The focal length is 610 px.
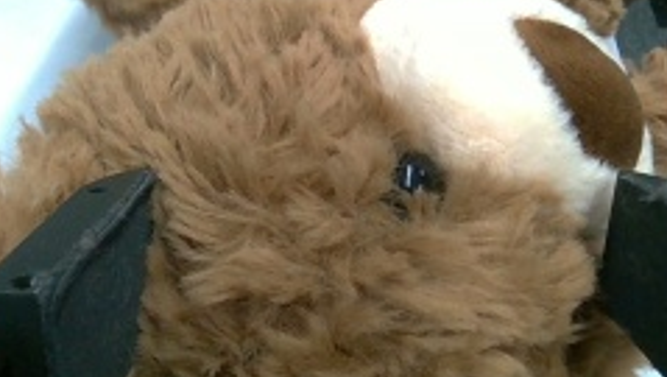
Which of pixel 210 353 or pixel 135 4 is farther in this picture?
pixel 135 4

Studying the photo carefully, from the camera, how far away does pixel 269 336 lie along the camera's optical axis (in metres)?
0.09

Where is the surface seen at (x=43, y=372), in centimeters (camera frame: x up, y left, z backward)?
(-1.9, 3.0, -6.2)

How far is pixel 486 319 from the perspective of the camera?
0.280 ft

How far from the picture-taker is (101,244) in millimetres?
73

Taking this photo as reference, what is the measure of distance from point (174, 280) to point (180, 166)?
1.7 cm

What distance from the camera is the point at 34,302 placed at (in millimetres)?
61

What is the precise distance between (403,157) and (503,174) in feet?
0.05

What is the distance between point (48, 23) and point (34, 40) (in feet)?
0.04

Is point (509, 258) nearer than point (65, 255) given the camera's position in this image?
No

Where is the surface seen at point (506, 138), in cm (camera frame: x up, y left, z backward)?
(0.7, -2.5, -8.8)

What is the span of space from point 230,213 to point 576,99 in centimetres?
5.4

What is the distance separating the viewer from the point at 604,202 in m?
0.09

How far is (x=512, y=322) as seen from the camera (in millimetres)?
86

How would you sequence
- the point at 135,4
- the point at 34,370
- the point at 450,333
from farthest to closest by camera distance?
the point at 135,4, the point at 450,333, the point at 34,370

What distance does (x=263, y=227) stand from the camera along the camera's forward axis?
89 mm

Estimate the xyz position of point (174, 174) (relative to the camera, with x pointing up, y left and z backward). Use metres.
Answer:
(0.002, 0.024, -0.092)

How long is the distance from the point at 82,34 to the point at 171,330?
0.719ft

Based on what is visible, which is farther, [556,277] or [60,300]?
[556,277]

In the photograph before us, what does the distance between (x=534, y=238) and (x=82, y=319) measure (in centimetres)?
6.1

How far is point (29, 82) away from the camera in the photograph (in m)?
0.25

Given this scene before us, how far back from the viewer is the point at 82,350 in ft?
0.22

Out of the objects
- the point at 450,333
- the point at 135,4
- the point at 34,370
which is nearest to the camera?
the point at 34,370
